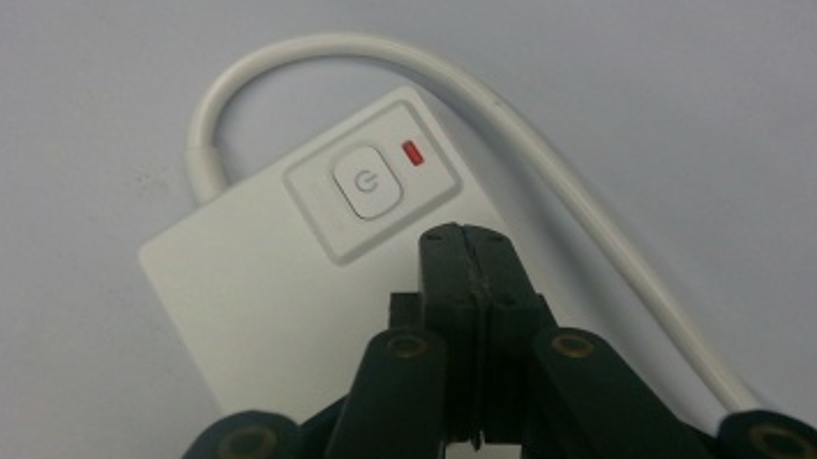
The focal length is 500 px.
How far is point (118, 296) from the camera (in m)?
0.15
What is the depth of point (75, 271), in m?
0.15
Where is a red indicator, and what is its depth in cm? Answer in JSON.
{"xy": [411, 151], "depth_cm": 12.8}
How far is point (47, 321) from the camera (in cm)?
15.0
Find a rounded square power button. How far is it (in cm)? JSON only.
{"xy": [368, 183], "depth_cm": 12.6}
